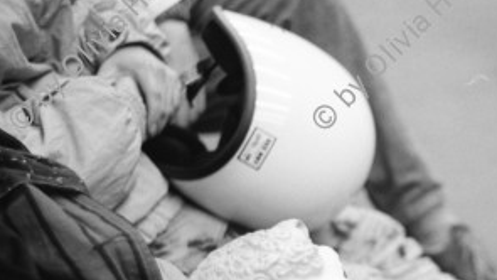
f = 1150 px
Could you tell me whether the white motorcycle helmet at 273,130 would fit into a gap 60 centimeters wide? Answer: Yep.
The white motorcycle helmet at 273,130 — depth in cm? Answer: About 161 centimeters.
